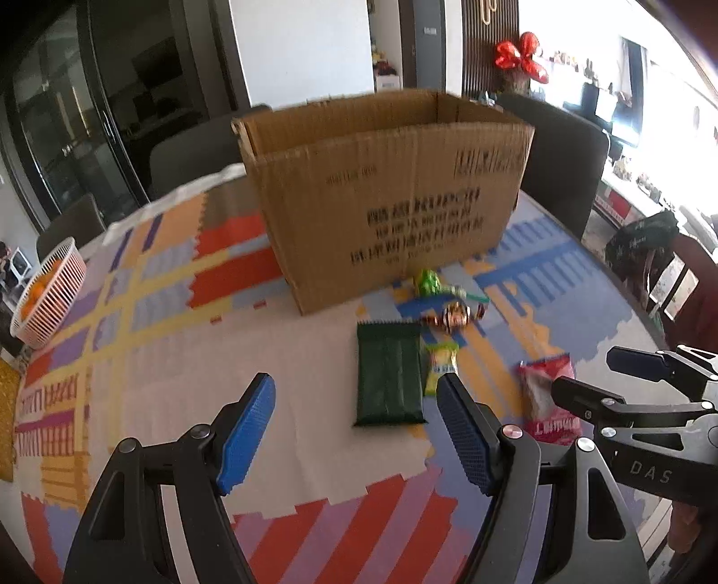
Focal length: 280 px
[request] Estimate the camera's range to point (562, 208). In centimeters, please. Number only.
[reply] 52.8
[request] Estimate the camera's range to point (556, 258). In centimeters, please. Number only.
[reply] 26.9
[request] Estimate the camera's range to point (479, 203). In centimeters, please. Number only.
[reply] 21.2
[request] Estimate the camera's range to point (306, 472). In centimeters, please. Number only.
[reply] 16.7
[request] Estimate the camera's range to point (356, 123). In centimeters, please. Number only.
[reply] 25.2
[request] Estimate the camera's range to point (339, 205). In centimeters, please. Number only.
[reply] 16.9
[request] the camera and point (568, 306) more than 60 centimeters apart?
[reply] no
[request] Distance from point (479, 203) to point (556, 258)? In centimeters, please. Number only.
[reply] 15.2
